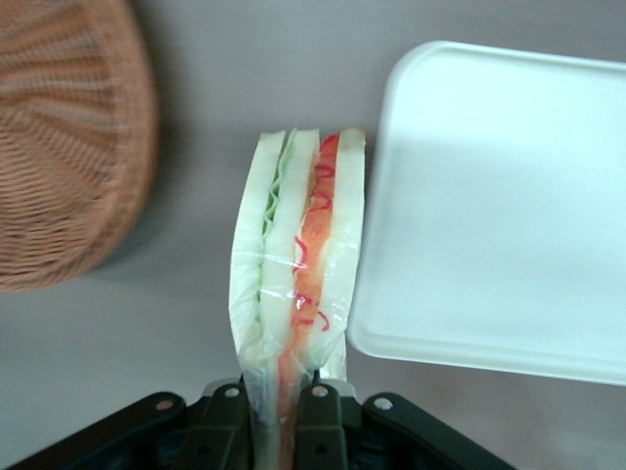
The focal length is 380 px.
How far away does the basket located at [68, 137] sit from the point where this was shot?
Looks like 281 mm.

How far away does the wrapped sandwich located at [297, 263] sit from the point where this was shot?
Looks like 139 mm.

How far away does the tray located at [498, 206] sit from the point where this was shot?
Looks like 301 mm.

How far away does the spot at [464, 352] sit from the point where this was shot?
Looks like 361 mm.

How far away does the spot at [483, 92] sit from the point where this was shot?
Looks like 267 mm.

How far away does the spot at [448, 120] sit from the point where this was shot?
Looks like 277 mm.

